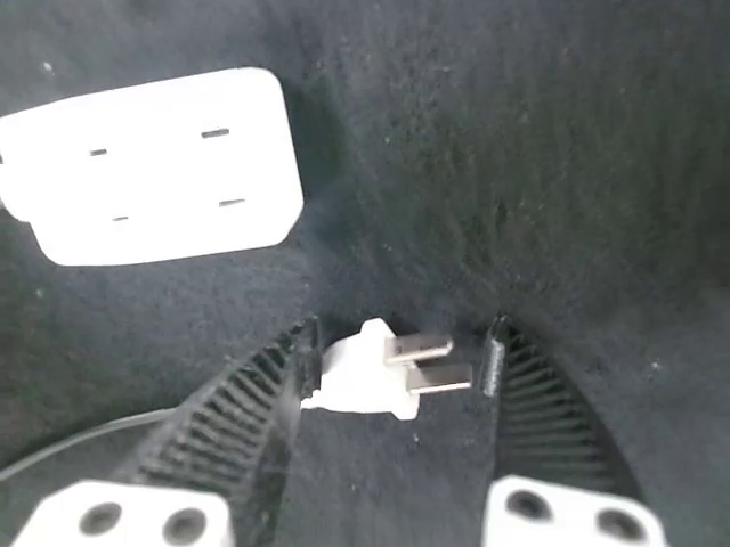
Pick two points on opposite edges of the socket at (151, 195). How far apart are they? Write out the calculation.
Real span ≈ 3.1 cm
Opposite edges: (133, 87), (162, 260)
Apparent span = √((162 − 133)² + (260 − 87)²) = 175 px
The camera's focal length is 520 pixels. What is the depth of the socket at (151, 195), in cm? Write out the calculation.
Depth = focal length × real span ÷ apparent span = 520 × 3.1 ÷ 175 = 9.2 cm
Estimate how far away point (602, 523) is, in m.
0.07
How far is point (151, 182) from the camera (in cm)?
9.1
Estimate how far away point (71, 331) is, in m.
0.13
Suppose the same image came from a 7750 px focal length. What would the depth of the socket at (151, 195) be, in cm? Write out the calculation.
Depth = focal length × real span ÷ apparent span = 7750 × 3.1 ÷ 175 = 137.3 cm
